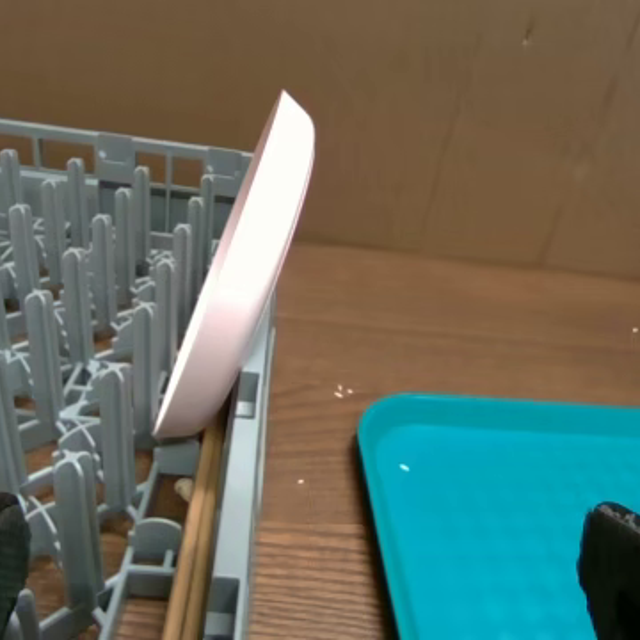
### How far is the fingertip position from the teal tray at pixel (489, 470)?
285 mm

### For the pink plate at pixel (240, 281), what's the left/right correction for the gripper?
26 mm left

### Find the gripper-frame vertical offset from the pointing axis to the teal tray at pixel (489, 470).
164 mm down

